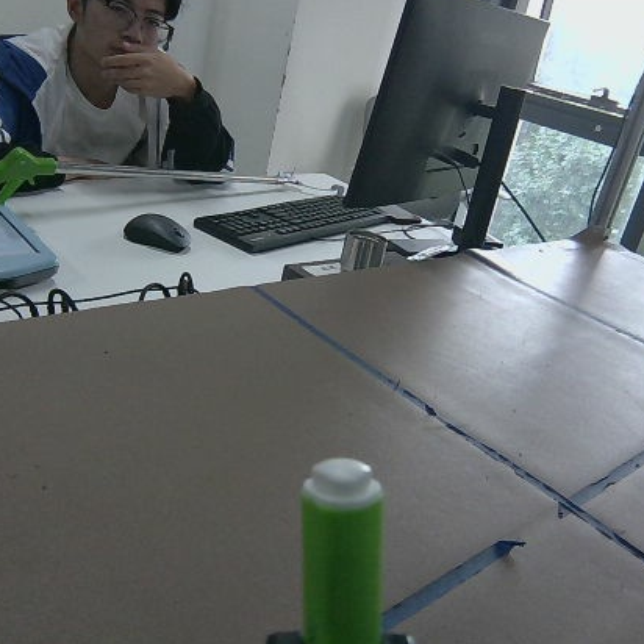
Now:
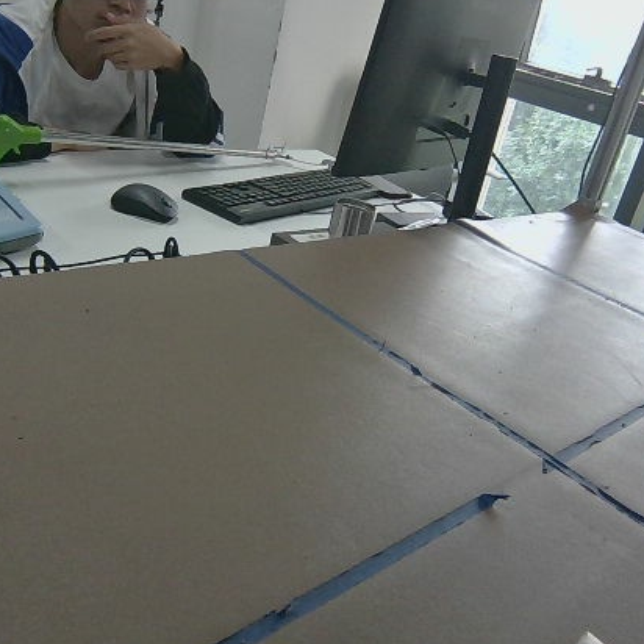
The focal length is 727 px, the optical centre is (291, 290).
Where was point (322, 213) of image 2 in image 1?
[333, 240]
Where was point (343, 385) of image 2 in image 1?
[358, 427]
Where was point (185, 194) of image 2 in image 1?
[197, 223]
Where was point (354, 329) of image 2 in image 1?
[368, 367]
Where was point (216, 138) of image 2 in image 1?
[227, 165]
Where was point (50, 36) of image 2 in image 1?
[64, 67]
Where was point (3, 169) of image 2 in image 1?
[18, 199]
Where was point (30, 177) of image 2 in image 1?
[44, 207]
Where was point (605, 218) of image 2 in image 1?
[614, 245]
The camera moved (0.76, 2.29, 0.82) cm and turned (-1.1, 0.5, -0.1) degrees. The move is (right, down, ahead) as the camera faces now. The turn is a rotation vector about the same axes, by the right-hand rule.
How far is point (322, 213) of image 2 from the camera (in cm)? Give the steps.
Same point in image 1: (333, 240)
Lens distortion: small
Without the rotation = (333, 240) rotated by (1.1, -0.5, 0.1) degrees = (327, 226)
Parallax in y = 226 - 213 = 13 px
Pixels from centre = 226 - 290 = -64 px
Depth = (focal length × move down - pixels from centre × move ahead) / parallax = (727 × 2.29 - (-64) × 0.82) / 13 = (1664.83 - (-52.48)) / 13 = 1717.31 / 13 = 132.1 cm
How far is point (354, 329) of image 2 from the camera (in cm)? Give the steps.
Same point in image 1: (368, 367)
Lens distortion: small
Without the rotation = (368, 367) rotated by (1.1, -0.5, 0.1) degrees = (361, 353)
Parallax in y = 353 - 329 = 24 px
Pixels from centre = 353 - 290 = 63 px
Depth = (focal length × move down - pixels from centre × move ahead) / parallax = (727 × 2.29 - 63 × 0.82) / 24 = (1664.83 - 51.66) / 24 = 1613.17 / 24 = 67.2 cm
